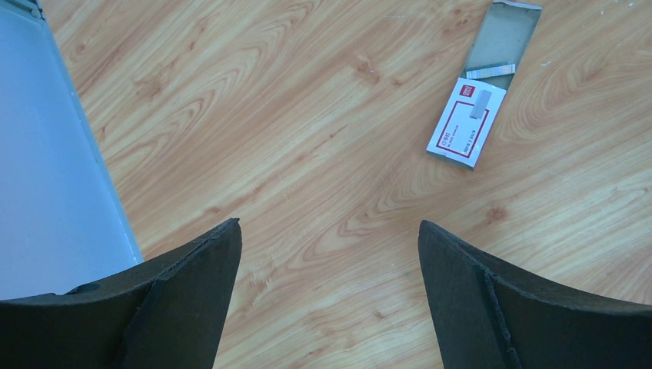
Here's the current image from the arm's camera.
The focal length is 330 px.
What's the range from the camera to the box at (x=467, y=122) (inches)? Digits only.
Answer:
10.2
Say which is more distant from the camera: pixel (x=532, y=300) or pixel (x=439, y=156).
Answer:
pixel (x=439, y=156)
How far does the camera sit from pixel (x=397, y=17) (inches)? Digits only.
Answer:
11.9
